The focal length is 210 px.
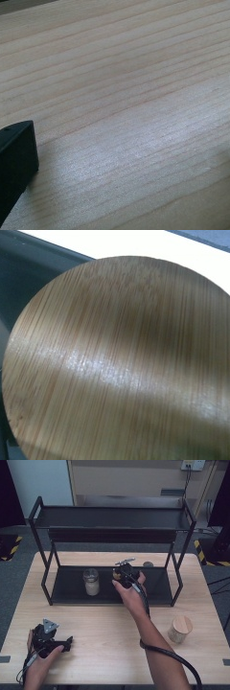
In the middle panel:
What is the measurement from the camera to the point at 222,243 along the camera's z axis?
119.1 centimetres

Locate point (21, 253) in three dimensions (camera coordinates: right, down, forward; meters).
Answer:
(-0.099, -0.097, 0.215)

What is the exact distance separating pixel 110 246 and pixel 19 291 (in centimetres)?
12.5

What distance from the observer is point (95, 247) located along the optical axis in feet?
0.819

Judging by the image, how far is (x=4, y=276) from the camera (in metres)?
0.201

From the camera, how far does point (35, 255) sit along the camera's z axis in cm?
21.6

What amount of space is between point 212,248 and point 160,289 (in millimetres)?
267

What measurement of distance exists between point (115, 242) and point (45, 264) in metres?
0.095

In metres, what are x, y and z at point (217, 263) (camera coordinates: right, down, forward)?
(0.125, -0.101, 0.261)

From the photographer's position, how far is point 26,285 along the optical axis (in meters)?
0.199

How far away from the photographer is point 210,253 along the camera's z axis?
268mm

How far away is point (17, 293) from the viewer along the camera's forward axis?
0.194 meters

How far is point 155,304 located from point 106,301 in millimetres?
13

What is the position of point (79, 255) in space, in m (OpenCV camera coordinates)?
(-0.037, -0.094, 0.217)

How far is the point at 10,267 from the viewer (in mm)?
206

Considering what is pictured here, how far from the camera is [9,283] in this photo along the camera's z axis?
198 mm
